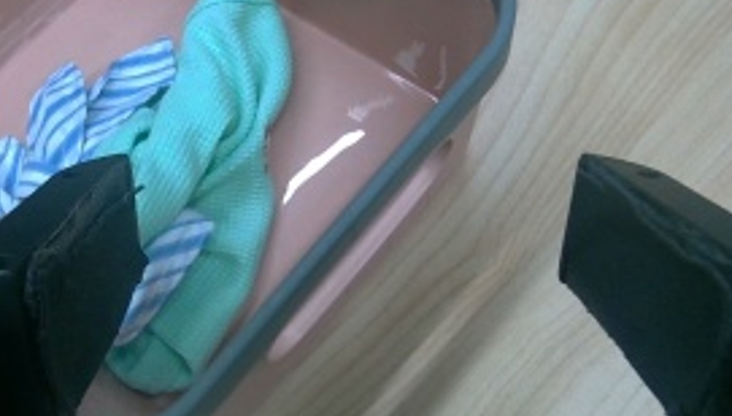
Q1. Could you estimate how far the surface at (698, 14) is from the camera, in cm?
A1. The distance between the lens and the surface at (698, 14) is 27.3 centimetres.

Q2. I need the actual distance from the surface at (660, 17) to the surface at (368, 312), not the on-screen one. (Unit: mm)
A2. A straight line from the surface at (660, 17) to the surface at (368, 312) would be 187 millimetres long.

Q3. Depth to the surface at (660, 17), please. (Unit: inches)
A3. In camera coordinates, the surface at (660, 17) has a depth of 10.8 inches.

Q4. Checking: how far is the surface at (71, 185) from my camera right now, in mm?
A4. The z-distance from the camera to the surface at (71, 185) is 87 millimetres.

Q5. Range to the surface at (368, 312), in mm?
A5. Seen from the camera, the surface at (368, 312) lies at a depth of 235 millimetres.

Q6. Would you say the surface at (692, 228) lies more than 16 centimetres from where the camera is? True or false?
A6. False.

